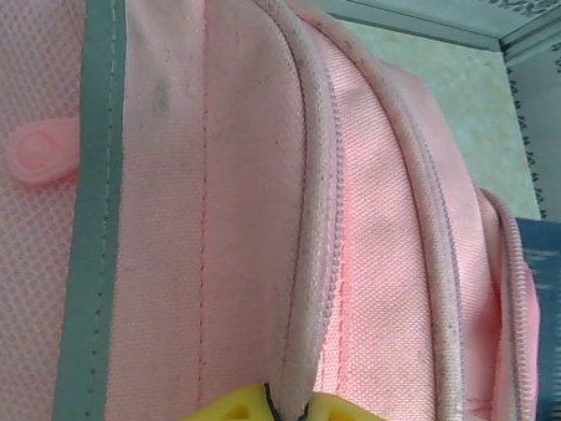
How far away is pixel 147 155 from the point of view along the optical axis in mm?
115

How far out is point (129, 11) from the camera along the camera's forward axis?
0.119m

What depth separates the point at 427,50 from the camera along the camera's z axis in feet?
2.033

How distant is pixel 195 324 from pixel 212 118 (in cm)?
4.8

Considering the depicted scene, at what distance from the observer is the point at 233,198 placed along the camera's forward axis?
10.9 centimetres

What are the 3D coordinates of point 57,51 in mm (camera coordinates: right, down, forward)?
(-53, -37, 117)

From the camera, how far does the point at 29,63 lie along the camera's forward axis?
0.383ft

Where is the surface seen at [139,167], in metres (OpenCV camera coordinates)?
(-0.033, -0.010, 0.114)

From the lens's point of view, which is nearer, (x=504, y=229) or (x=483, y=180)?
(x=504, y=229)

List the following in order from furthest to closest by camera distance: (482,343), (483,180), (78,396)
1. (483,180)
2. (482,343)
3. (78,396)

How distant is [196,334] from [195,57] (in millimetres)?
65

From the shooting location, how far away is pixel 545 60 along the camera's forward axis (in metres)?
0.749

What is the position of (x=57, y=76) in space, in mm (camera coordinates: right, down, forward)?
(-52, -31, 117)

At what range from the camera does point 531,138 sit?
30.21 inches

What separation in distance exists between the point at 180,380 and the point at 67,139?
0.060 meters

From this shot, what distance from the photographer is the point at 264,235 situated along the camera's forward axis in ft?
0.328

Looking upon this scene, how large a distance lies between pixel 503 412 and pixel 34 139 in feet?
0.433

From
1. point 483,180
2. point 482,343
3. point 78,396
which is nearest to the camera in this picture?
point 78,396

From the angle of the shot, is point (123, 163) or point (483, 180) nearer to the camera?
point (123, 163)

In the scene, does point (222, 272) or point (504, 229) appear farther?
point (504, 229)

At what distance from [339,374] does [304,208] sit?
4.1 centimetres

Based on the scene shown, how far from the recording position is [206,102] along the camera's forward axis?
11.8 cm

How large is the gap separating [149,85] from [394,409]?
0.311 ft
